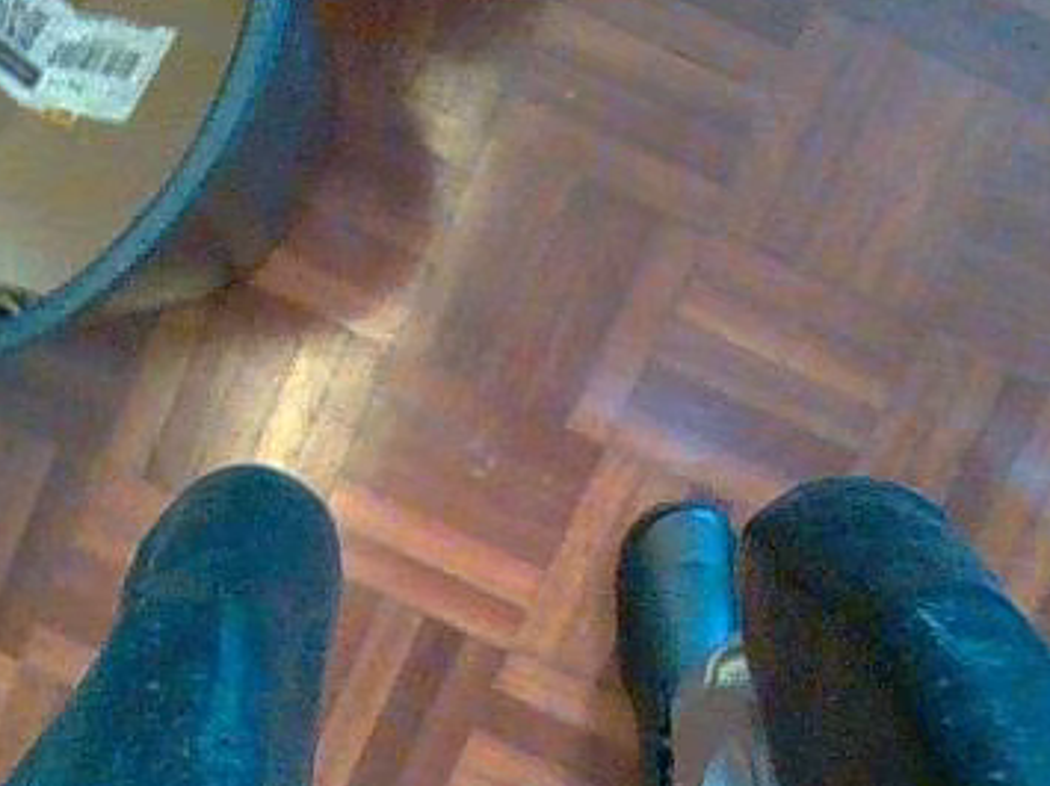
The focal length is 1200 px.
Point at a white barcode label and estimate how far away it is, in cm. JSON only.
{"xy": [60, 60], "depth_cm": 50.1}
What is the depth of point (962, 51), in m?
0.618
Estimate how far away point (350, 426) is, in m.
0.650
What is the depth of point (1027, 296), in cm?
62.9
